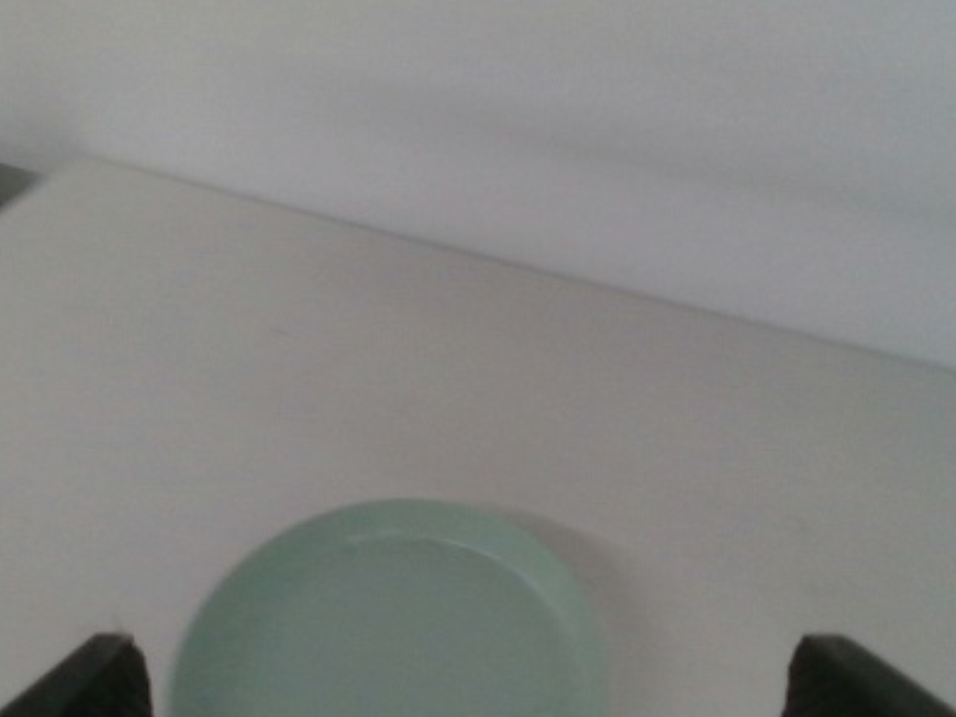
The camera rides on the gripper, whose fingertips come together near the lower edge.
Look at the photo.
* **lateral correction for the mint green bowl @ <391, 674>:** 0.7 in to the left
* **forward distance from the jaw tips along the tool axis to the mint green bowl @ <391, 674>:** 12.7 in
